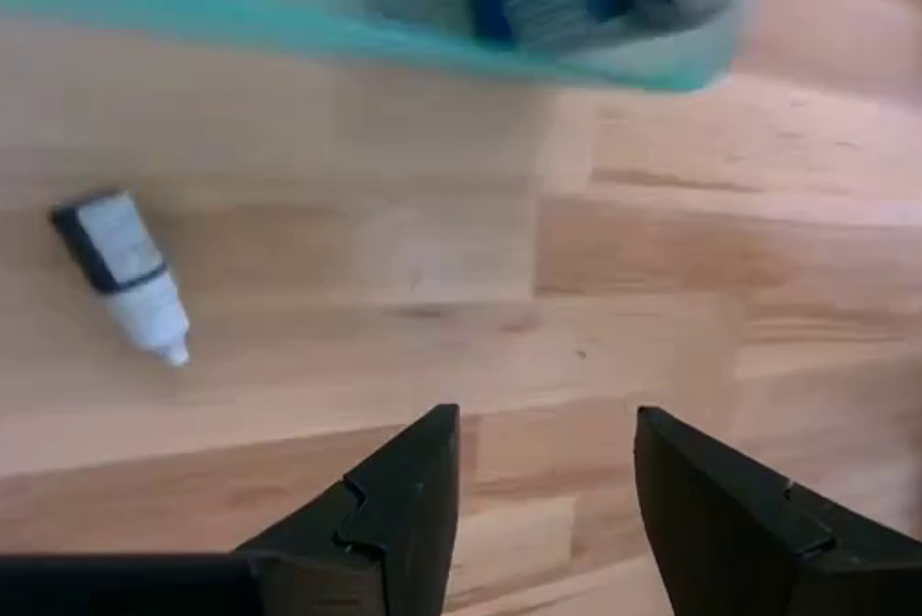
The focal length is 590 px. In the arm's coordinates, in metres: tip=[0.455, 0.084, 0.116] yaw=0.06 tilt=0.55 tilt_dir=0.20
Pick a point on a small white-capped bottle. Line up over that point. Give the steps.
Small white-capped bottle: pixel (99, 222)
Going straight down, the gripper lands at: (370, 318)
Error right in the picture ≈ -0.070 m
Error up in the picture ≈ 0.036 m
Picture right, in the arm's axes = (cos(yaw), sin(yaw)) = (cos(0.06), sin(0.06)) = (0.998, 0.060)
Picture up, in the arm's axes = (-sin(yaw), cos(yaw)) = (-0.060, 0.998)
Move = error right × picture right + error up × picture up = -0.070 × (0.998, 0.060) + 0.036 × (-0.060, 0.998) = (-0.072, 0.032) m
Goal = tip + move = (0.455, 0.084) + (-0.072, 0.032) = (0.383, 0.116) m
Distance to move = √((-0.072)² + 0.032²) = 0.079 m
Already lined up (within 0.02 m)? 0.079 ≥ 0.02, so no
